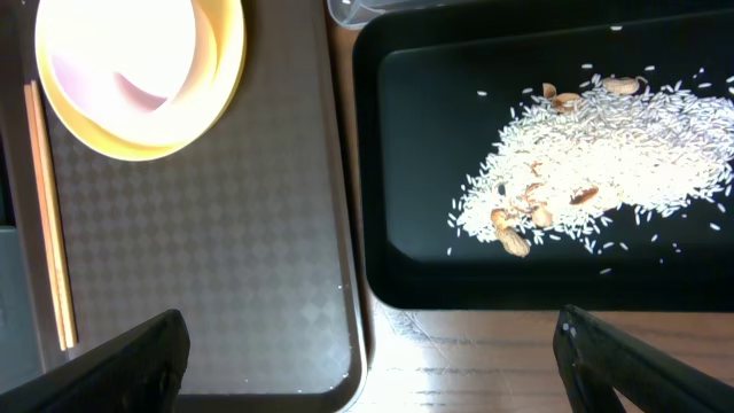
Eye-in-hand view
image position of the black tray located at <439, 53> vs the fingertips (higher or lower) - Higher
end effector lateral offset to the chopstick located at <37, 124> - Left: 29.2 cm
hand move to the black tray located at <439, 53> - Right: 5.2 cm, up: 6.0 cm and forward: 21.1 cm
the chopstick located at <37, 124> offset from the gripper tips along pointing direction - 25.3 cm
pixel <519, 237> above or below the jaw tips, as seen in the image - Above
